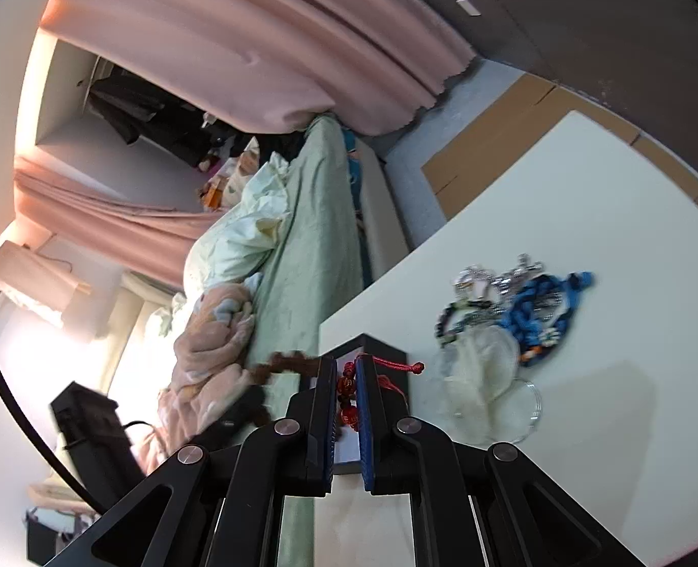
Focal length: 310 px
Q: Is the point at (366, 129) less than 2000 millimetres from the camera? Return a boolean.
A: True
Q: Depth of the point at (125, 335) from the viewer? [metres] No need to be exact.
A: It's 1.88 metres away.
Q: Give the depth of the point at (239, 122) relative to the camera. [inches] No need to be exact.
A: I'd say 49 inches.
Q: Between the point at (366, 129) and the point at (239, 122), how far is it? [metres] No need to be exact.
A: Best guess: 0.65 metres.
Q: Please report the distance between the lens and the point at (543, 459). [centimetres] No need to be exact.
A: Looks like 15 centimetres.
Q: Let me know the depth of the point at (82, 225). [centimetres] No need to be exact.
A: 163 centimetres.
